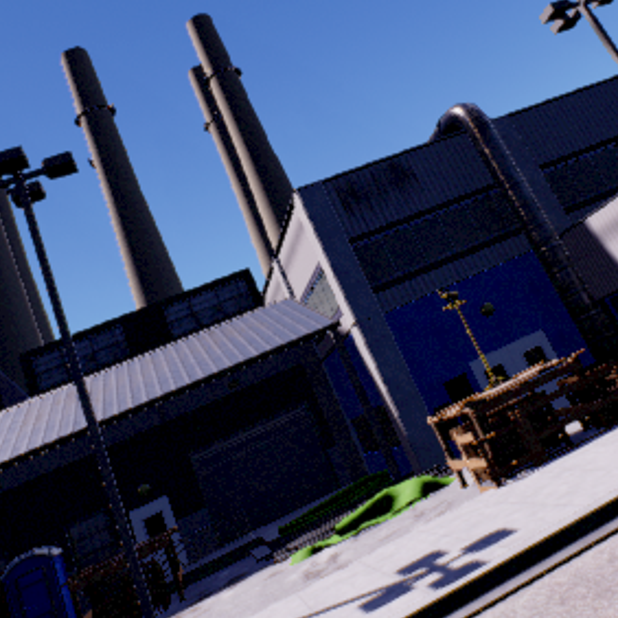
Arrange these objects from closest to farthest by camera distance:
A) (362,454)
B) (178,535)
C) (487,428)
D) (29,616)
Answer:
1. (487,428)
2. (29,616)
3. (178,535)
4. (362,454)

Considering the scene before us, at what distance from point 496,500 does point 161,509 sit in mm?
17499

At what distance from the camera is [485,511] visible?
13.8 meters

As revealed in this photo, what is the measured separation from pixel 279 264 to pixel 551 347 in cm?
1246

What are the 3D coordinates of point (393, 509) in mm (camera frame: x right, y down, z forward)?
(2201, 4983, 19921)

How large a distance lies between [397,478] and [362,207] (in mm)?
8827

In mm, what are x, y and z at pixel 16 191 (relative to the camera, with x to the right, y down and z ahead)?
(-6603, -2695, 15574)

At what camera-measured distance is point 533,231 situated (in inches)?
951

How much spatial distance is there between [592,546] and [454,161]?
17.8m

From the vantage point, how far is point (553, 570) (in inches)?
388

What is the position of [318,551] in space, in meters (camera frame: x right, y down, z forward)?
(0.24, 5.77, 19.24)

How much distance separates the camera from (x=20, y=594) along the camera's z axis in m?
22.3

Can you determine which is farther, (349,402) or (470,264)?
(349,402)

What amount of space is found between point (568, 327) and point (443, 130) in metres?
8.54

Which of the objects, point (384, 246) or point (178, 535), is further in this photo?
point (178, 535)

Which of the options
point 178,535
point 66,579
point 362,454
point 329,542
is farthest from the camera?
point 362,454

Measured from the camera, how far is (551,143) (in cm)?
2631

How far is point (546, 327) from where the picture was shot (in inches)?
968

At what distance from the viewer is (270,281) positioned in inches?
1415

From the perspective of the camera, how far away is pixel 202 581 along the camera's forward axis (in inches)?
978

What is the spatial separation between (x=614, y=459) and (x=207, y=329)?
19828 millimetres

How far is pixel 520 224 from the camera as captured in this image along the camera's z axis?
24.5 metres

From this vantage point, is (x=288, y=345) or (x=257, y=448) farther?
(x=257, y=448)
